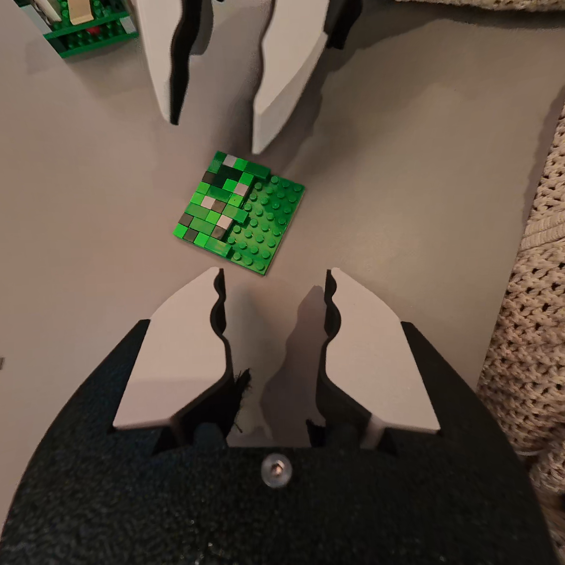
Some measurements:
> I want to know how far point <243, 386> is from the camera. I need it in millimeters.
150 millimeters.
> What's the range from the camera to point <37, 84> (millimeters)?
200 millimeters.
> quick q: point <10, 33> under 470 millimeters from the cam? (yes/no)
Yes.
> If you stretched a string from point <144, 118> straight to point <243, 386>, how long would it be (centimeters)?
20.0 centimeters.
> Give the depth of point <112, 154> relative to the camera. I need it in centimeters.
18.5 centimeters.
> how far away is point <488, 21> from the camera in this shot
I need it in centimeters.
19.4 centimeters.
